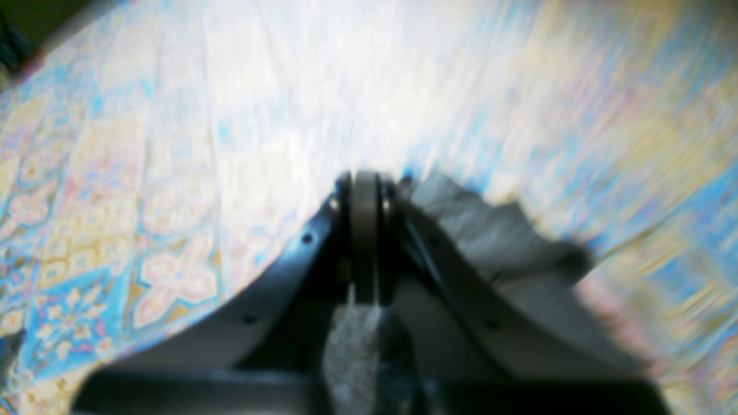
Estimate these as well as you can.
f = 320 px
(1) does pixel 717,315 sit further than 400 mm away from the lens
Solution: No.
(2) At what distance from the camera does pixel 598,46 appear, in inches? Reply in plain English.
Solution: The range from the camera to pixel 598,46 is 12.7 in.
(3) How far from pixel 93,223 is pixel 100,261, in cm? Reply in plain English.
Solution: The Euclidean distance from pixel 100,261 to pixel 93,223 measures 4.6 cm.
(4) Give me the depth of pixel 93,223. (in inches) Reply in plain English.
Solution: The camera sees pixel 93,223 at a depth of 10.8 in.
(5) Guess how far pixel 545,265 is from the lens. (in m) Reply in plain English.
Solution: From where the picture was taken, pixel 545,265 is about 0.217 m away.
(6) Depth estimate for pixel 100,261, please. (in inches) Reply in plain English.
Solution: Pixel 100,261 is at a depth of 9.9 in.
